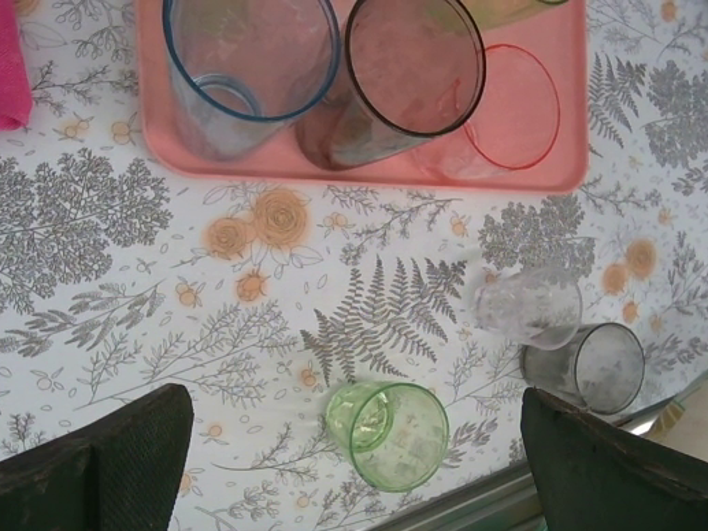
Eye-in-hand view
To shift the view from the grey tumbler at (588, 367) toward the lime tumbler at (389, 437), should the camera pan left or right?
A. left
B. right
Answer: A
An instruction says 'move ___ from the lime tumbler at (389, 437) to reach the grey tumbler at (588, 367)' in the camera's view. Which word would make it wrong, left or right?
A. right
B. left
Answer: B
